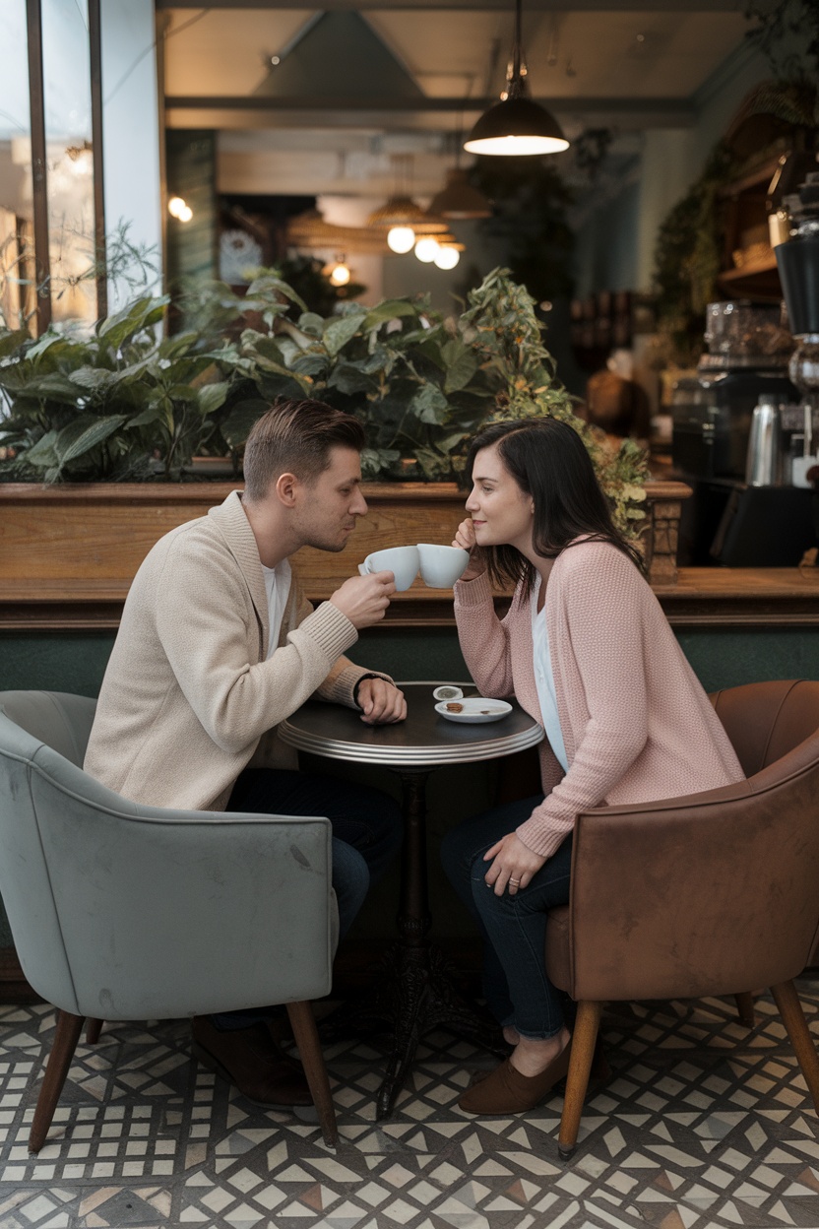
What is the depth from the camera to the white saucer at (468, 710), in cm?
227.7
